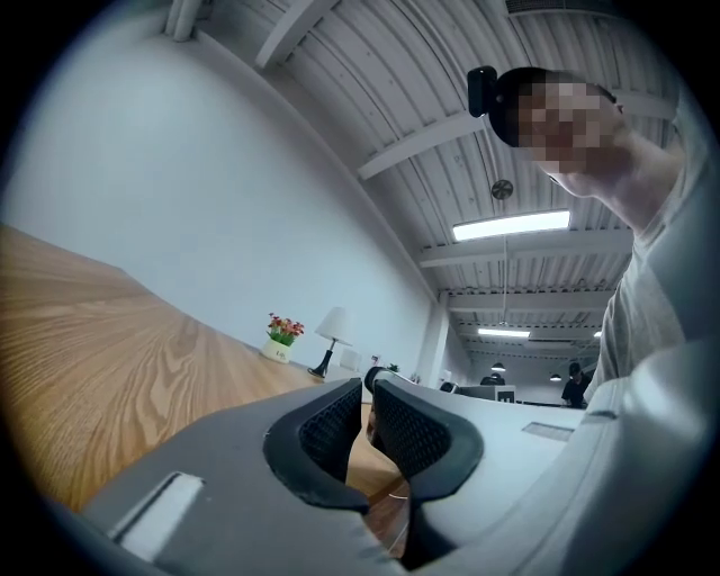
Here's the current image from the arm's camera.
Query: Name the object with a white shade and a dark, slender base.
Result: table lamp
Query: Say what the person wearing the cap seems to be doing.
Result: operating a hand-held gripper near a table
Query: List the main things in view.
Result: gripper jaws, wooden table, potted flowers, lamp, person in a cap, ceiling lights
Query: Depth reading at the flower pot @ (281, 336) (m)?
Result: 0.67 m
